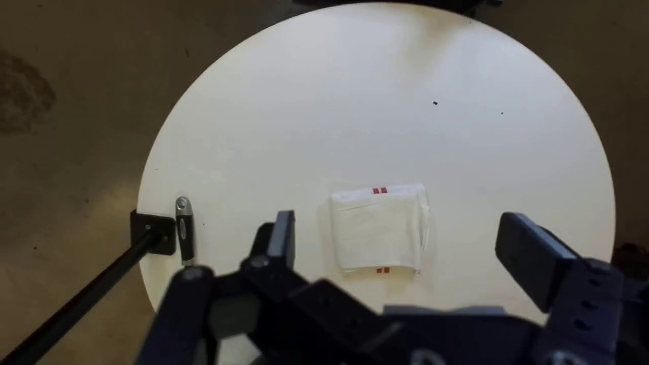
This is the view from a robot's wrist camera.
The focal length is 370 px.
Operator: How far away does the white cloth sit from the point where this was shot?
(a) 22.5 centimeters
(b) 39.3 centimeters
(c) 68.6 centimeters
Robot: c
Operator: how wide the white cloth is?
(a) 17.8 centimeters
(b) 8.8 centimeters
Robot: a
